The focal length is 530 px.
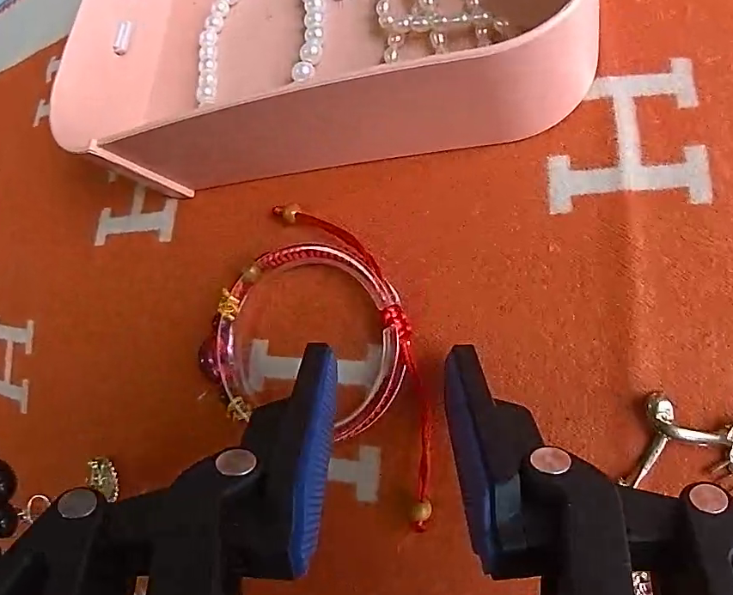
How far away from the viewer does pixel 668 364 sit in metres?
0.11

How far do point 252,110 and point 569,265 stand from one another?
88 mm

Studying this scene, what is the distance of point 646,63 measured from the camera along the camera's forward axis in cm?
12.3

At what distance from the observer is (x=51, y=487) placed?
0.633ft

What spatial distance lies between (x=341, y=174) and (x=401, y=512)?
0.10 meters

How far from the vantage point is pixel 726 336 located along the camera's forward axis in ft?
0.35

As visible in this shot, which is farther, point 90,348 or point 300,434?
point 90,348

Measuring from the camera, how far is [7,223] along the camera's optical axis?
23.3 cm

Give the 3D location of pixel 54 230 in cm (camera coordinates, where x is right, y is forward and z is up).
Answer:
(-14.5, 21.2, 2.7)

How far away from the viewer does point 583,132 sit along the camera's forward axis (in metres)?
0.13

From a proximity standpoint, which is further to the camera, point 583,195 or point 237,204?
point 237,204

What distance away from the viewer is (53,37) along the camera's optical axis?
250 millimetres

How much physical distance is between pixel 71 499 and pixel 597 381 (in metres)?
0.12

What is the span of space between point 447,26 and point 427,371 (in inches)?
4.01

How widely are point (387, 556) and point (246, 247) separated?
0.10 metres

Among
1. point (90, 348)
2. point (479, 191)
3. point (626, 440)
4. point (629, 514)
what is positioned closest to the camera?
point (629, 514)

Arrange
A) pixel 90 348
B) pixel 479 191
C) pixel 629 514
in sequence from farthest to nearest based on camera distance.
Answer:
1. pixel 90 348
2. pixel 479 191
3. pixel 629 514

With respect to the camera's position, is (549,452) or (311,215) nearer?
(549,452)

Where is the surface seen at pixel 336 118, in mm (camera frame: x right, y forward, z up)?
(-8, 124, 44)

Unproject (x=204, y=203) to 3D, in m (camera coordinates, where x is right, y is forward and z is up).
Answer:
(-0.057, 0.176, 0.032)

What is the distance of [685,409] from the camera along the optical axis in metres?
0.11

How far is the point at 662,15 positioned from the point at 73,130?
7.60 inches

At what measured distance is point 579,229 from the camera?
12.7cm
